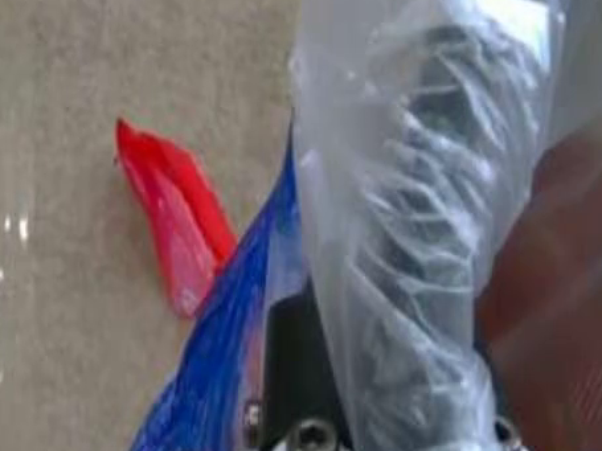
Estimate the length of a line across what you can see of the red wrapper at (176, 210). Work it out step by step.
Physical size ≈ 5.4 cm
Edge pixels: (147, 221), (216, 196)
Size in pixels = √((216 - 147)² + (221 - 196)²) = 73 px
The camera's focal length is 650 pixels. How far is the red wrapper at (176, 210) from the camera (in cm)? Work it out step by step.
Distance = focal length × physical size / size in pixels = 650 × 5.4 / 73 = 48.1 cm
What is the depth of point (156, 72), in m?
0.582
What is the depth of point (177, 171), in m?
0.484
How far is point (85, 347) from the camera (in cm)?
45.3
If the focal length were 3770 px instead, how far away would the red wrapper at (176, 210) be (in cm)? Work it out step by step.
Distance = focal length × physical size / size in pixels = 3770 × 5.4 / 73 = 278.9 cm
